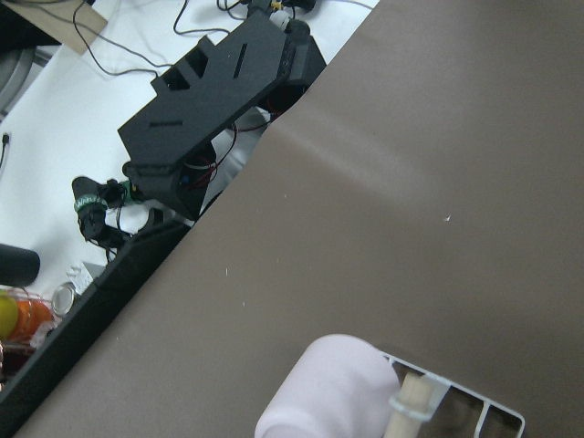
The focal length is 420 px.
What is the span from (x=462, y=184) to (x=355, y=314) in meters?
0.154

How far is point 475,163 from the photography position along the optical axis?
0.386m

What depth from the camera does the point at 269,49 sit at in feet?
1.630

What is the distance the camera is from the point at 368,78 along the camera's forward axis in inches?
17.94

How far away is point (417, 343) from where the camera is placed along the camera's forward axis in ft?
1.201

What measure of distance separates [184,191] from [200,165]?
0.039 meters

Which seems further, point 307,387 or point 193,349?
point 193,349

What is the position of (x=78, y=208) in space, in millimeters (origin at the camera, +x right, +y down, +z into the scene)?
(-306, -19, 608)

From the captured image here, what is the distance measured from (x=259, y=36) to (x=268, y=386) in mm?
396

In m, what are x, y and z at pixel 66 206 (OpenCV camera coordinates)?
(-0.412, -0.027, 0.772)

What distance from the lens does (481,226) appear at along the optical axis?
14.56 inches

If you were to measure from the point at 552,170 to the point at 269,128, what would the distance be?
0.937 ft

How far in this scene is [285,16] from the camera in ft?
1.874

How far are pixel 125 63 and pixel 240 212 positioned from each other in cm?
51.9

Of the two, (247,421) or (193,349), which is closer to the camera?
(247,421)

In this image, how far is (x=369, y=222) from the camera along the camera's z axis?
1.355 ft

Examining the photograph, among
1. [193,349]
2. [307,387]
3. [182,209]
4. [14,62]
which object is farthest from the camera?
[14,62]

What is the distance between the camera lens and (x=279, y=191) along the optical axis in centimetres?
46.5

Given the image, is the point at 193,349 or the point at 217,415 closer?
the point at 217,415

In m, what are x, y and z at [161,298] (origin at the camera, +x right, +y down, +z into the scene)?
(-0.152, 0.089, 0.491)

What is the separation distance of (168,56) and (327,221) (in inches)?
20.49

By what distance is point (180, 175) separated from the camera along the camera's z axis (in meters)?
0.532

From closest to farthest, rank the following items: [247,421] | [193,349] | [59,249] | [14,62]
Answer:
[247,421] < [193,349] < [59,249] < [14,62]
